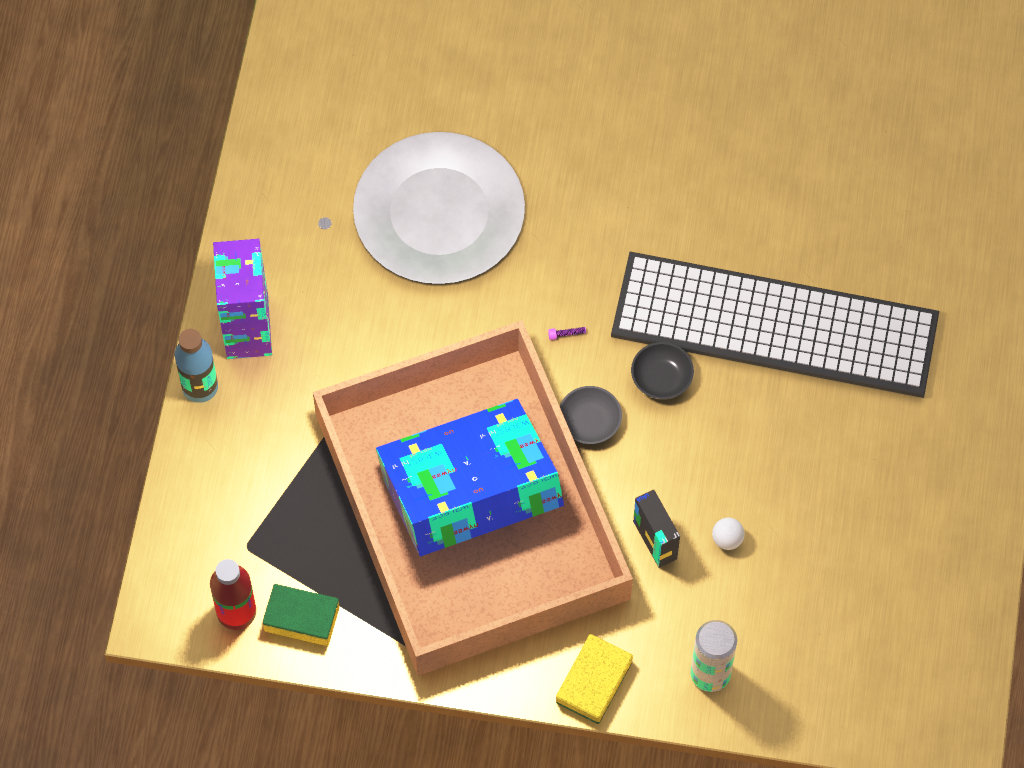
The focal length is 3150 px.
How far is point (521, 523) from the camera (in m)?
4.202
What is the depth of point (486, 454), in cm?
414.7
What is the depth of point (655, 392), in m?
4.280
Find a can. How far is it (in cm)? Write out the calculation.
Pixel: (713, 655)
Edges: (693, 652), (733, 659)
Span in the image = √((733 - 693)² + (659 - 652)²) = 41 px
Real span ≈ 5.2 cm
Depth = focal length · real span / span in the image = 3150 · 5.2 / 41 = 399.5 cm
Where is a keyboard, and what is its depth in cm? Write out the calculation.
Pixel: (776, 324)
Edges: (620, 294), (931, 354)
Span in the image = √((931 - 620)² + (354 - 294)²) = 317 px
Real span ≈ 43.1 cm
Depth = focal length · real span / span in the image = 3150 · 43.1 / 317 = 428.3 cm
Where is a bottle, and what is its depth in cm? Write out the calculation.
Pixel: (233, 595)
Edges: (213, 598), (252, 590)
Span in the image = √((252 - 213)² + (598 - 590)²) = 40 px
Real span ≈ 5.1 cm
Depth = focal length · real span / span in the image = 3150 · 5.1 / 40 = 401.6 cm
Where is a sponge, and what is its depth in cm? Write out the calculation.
Pixel: (301, 614)
Edges: (267, 606), (335, 622)
Span in the image = √((335 - 267)² + (622 - 606)²) = 70 px
Real span ≈ 9.1 cm
Depth = focal length · real span / span in the image = 3150 · 9.1 / 70 = 409.5 cm
